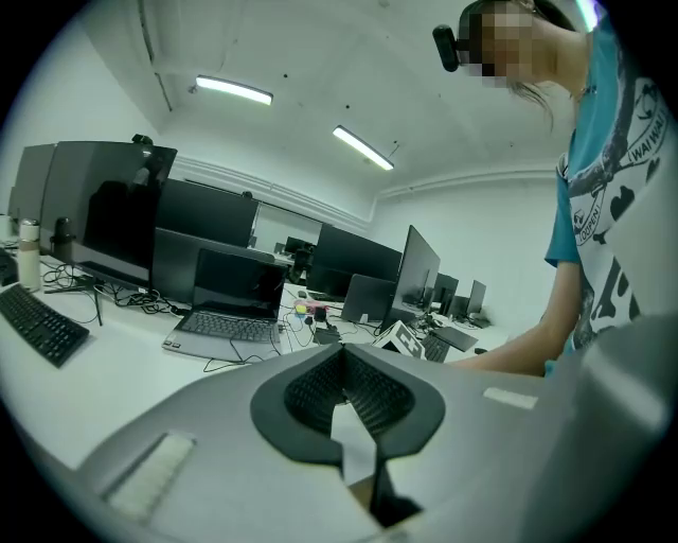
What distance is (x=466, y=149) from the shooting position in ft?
6.082

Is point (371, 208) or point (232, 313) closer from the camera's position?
point (232, 313)

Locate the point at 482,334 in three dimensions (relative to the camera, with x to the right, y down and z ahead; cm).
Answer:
(118.8, 56.1, 103.2)

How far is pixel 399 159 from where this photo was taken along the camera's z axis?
2700mm

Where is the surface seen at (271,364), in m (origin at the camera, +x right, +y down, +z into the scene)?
(-0.034, 0.048, 0.068)

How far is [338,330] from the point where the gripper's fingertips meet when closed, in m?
0.592

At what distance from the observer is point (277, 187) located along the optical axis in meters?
2.727

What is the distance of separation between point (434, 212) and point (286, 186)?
9.117 feet

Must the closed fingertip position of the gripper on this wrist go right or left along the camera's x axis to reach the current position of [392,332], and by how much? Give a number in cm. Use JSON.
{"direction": "right", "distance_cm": 5.9}

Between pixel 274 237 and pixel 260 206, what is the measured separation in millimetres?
744

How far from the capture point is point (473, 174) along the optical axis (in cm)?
185.4

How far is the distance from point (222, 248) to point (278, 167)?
3.033 metres

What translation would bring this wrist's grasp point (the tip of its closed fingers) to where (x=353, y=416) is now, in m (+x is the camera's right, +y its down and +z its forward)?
(0.017, 0.258, 0.155)

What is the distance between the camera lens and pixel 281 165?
2.703 metres

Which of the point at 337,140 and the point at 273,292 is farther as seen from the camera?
the point at 337,140

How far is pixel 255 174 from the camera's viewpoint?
2.442m

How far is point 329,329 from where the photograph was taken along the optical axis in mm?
603

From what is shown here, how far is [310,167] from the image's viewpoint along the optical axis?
2.951 m

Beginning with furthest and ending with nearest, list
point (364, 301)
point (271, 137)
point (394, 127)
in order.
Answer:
point (271, 137), point (394, 127), point (364, 301)

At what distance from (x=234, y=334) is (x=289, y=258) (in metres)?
2.837

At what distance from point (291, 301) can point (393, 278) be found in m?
0.658

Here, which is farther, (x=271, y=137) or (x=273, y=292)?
(x=271, y=137)

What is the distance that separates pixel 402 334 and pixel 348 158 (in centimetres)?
374.5

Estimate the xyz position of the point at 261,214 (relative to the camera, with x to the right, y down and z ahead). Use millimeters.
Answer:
(-1730, -1151, 3140)

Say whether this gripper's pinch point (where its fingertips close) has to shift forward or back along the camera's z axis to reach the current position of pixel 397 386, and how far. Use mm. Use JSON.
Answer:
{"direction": "back", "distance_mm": 54}

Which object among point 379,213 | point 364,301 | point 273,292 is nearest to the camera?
point 273,292

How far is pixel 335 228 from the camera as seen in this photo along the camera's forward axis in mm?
834
